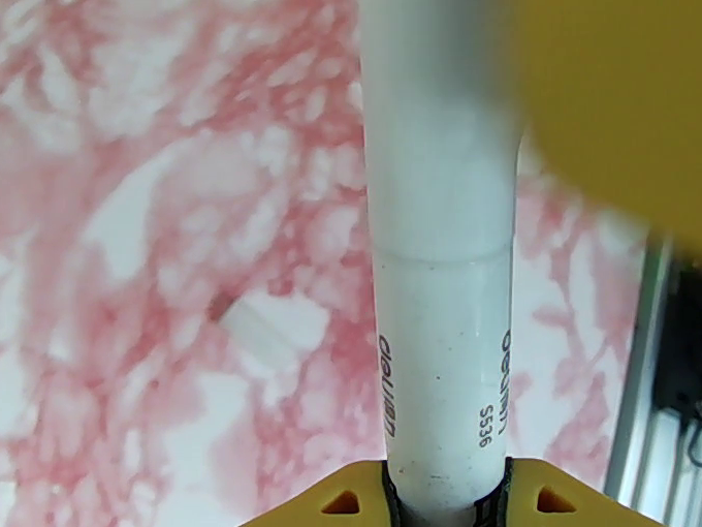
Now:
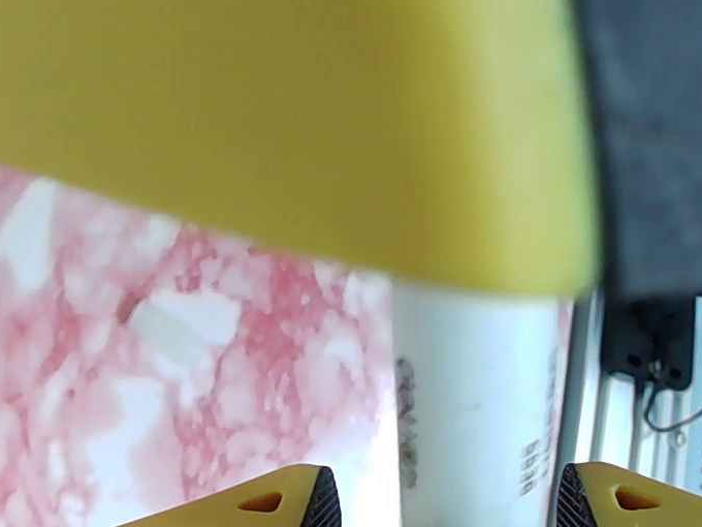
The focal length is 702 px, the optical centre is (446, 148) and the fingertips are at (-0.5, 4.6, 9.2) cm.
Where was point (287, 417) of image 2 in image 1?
[364, 425]
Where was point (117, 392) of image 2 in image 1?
[201, 386]
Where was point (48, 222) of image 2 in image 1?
[145, 214]
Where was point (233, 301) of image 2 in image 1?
[323, 308]
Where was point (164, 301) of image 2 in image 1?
[256, 302]
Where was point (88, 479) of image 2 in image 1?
[163, 470]
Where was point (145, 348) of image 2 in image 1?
[233, 346]
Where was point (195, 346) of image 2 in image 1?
[283, 349]
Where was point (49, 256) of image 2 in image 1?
[143, 247]
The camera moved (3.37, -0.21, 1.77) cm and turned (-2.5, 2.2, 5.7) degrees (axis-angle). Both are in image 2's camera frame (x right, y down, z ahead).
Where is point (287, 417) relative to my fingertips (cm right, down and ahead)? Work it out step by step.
Same point in image 1: (364, 425)
Lens distortion: too large to triangulate
Estimated depth ≈ 29.0 cm
Right of the camera ≈ -7.1 cm
Down from the camera ≈ 12.0 cm
From the fingertips = (right, down, depth) − fingertips = (-7.1, 12.0, 29.0) − (-0.5, 4.6, 9.2) = (-6.6, 7.4, 19.8) cm
Would the fingertips close on that exact spot? no
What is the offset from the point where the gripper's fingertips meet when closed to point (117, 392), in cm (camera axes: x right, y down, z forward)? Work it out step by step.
Same point in image 1: (201, 386)
Lens distortion: too large to triangulate
Estimated depth ≈ 25.8 cm
Right of the camera ≈ -14.0 cm
Down from the camera ≈ 10.3 cm
From the fingertips = (right, down, depth) − fingertips = (-14.0, 10.3, 25.8) − (-0.5, 4.6, 9.2) = (-13.5, 5.7, 16.6) cm
Would the fingertips close on that exact spot? no
